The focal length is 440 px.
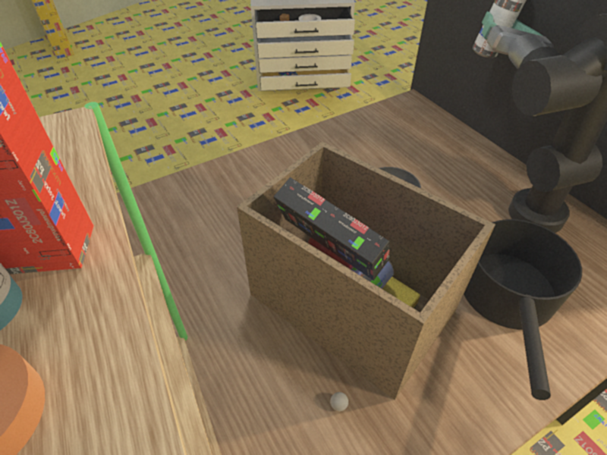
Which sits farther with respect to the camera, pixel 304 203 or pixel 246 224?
pixel 246 224

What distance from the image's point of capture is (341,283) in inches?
22.45

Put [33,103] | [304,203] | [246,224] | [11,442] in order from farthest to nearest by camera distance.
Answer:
[33,103]
[246,224]
[304,203]
[11,442]

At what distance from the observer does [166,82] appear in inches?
102.36

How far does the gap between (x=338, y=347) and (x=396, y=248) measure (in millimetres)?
197

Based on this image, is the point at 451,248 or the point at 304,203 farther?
the point at 451,248

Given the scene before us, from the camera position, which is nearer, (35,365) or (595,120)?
(35,365)

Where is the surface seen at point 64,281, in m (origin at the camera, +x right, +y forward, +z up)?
(-0.149, 0.278, -0.034)

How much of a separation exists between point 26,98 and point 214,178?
78.0cm

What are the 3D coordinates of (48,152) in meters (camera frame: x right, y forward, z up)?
(-0.146, 0.254, 0.043)

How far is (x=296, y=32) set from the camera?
211.0 centimetres

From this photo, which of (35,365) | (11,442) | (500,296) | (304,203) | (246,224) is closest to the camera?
(11,442)

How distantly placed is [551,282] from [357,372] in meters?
0.398

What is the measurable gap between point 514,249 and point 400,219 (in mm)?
275

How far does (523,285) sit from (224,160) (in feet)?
2.266

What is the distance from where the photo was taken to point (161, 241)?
88.1 cm

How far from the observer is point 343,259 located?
25.51 inches

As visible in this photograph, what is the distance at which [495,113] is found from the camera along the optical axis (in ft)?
3.482

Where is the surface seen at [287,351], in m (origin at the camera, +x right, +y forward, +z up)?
(-0.026, 0.720, -0.201)

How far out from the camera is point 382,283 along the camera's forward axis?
709 mm

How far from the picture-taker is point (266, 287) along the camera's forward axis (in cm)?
73.1

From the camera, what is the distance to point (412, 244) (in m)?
0.727

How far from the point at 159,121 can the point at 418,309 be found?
1.952 m
